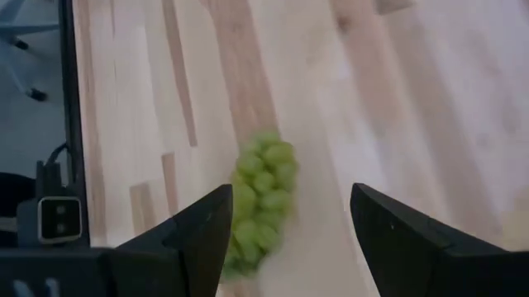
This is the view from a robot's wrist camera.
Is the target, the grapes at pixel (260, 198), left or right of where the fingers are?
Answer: left
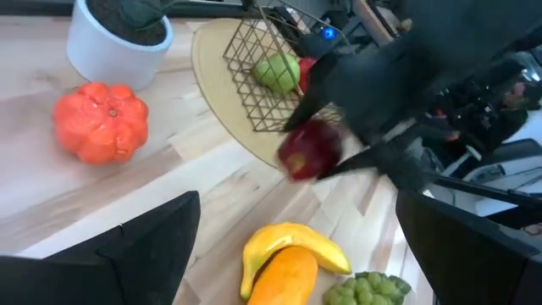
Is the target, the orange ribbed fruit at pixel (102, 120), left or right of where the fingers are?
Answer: left
